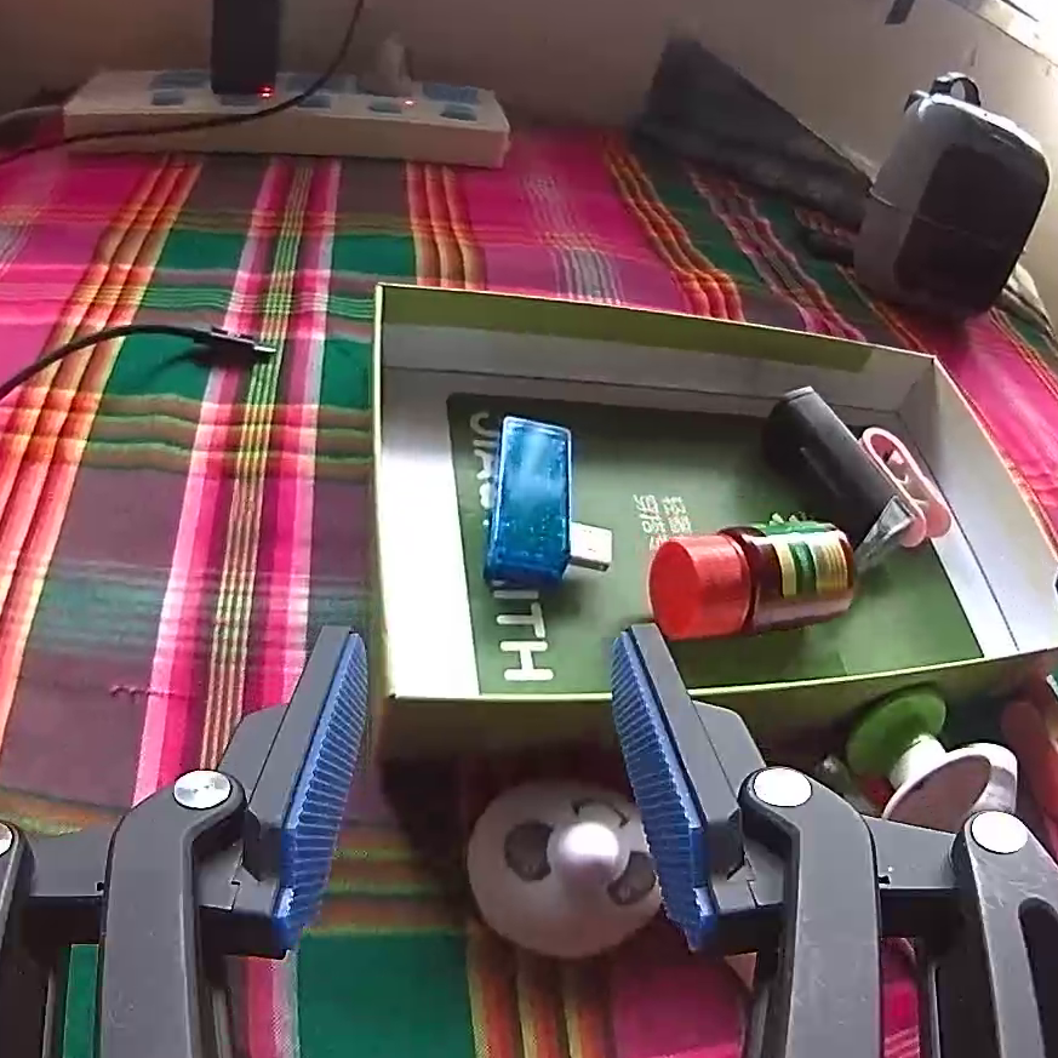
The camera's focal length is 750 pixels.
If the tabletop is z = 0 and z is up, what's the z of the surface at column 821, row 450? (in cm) 2.7
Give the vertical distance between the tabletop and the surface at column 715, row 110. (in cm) 4.0
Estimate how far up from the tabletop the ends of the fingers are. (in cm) 5.8
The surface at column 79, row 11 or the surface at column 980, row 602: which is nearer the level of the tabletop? surface at column 980, row 602
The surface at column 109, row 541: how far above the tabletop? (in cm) 0.0
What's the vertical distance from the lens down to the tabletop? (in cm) 17.3
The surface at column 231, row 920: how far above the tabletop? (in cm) 8.9
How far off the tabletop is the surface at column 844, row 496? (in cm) 2.4
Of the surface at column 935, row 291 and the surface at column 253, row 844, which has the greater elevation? surface at column 253, row 844
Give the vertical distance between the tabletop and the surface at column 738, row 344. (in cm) 3.0
